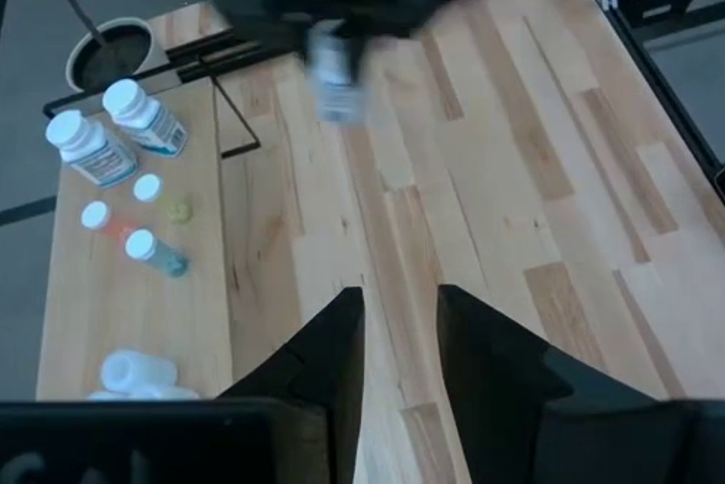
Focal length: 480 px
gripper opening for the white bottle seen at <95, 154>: 5.1 cm
